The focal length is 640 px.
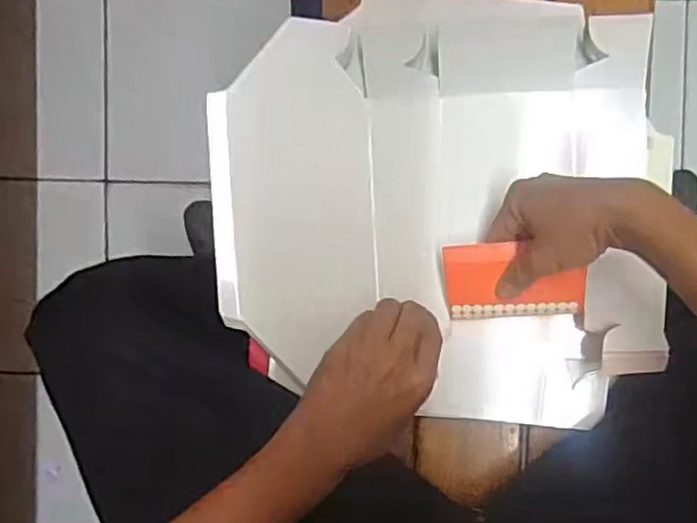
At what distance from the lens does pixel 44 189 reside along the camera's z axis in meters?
1.103

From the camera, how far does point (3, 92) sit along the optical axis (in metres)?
1.077

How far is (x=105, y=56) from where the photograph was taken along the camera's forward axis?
110.4 cm

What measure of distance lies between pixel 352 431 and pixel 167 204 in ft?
2.068

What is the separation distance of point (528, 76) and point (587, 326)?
0.206 meters

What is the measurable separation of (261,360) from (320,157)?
176mm

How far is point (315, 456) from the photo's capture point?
1.356 feet

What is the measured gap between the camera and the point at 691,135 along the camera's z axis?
1.118 meters

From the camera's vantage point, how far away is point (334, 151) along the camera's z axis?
0.533m

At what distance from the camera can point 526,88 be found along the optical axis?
521mm

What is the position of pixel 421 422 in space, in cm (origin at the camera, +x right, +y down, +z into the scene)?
(6.7, 14.6, 55.0)

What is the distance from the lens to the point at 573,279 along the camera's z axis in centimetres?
48.4

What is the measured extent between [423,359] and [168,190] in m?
0.615

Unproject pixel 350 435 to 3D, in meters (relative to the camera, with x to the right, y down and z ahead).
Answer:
(0.003, 0.118, 0.420)

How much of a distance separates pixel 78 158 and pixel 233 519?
84.2cm

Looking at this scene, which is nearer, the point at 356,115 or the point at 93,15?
the point at 356,115

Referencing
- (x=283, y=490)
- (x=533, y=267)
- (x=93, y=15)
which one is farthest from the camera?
(x=93, y=15)

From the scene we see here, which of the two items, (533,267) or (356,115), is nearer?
(533,267)

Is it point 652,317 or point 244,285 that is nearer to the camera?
point 652,317

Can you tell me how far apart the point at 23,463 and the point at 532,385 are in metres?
0.738

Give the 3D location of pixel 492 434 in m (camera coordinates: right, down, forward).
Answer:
(0.129, 0.155, 0.539)

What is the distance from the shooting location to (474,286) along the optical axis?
1.636ft

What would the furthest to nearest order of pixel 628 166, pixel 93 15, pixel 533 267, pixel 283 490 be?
pixel 93 15, pixel 628 166, pixel 533 267, pixel 283 490
